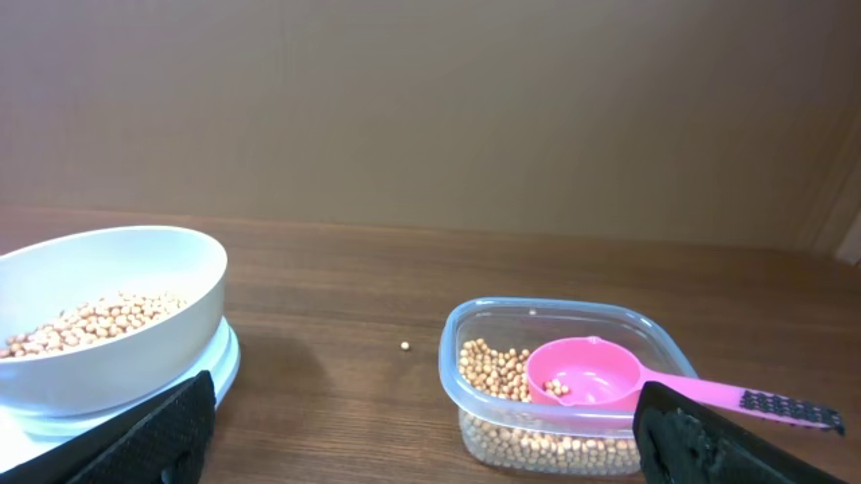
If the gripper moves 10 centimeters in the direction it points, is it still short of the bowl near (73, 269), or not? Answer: yes
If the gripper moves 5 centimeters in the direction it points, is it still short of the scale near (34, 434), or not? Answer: yes
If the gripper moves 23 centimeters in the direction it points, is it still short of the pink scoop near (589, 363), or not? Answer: no
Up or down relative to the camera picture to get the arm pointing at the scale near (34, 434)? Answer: Judging by the wrist camera, the tool tip reaches alignment with the scale near (34, 434) by moving down.
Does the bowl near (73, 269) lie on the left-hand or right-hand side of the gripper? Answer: Relative to the gripper, the bowl near (73, 269) is on the left.
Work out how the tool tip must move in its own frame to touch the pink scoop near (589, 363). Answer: In the end effector's own frame, reaching the pink scoop near (589, 363) takes a move of 11.6 centimeters right, 13.8 centimeters down and 17.6 centimeters forward.
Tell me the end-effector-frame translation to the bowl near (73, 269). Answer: In the end effector's own frame, reaching the bowl near (73, 269) takes a move of 28.0 centimeters left, 9.1 centimeters down and 22.7 centimeters forward.
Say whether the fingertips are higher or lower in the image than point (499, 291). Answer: In the image, the fingertips appear lower than point (499, 291).
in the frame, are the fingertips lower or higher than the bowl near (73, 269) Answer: The fingertips are lower in the frame.
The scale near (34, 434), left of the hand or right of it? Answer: Horizontally, the scale near (34, 434) is offset from the gripper to the left.
